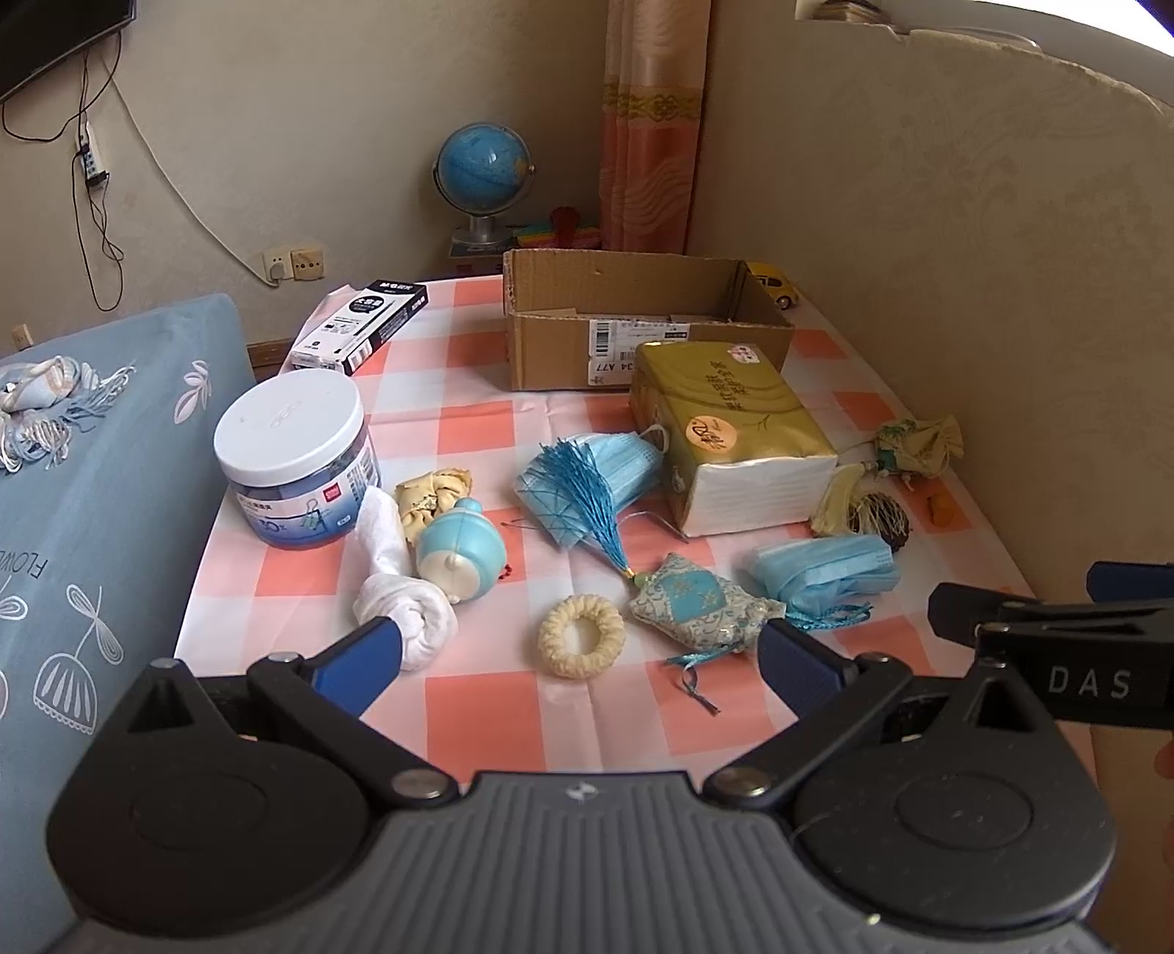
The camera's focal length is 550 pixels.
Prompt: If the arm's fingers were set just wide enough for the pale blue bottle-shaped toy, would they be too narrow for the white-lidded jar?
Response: Yes

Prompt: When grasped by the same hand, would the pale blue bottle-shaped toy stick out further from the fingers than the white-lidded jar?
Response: No

